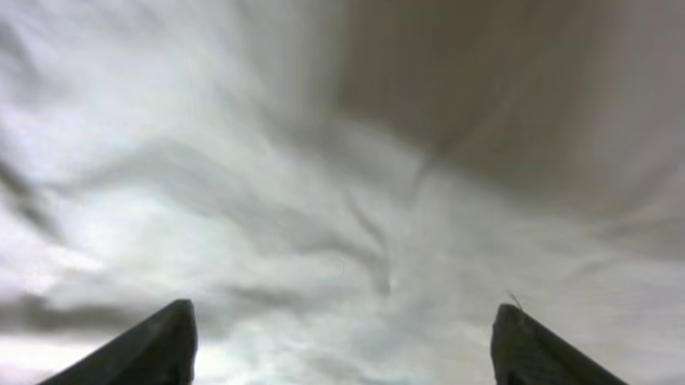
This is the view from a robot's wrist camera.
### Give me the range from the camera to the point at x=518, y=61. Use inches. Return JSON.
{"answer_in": 4.8}

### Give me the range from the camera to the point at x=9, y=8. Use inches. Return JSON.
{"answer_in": 6.4}

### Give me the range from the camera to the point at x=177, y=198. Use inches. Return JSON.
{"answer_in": 6.4}

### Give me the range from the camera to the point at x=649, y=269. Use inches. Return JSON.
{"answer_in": 4.9}

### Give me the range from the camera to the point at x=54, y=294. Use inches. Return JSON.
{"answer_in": 7.5}

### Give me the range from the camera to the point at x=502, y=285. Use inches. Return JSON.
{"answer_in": 5.4}

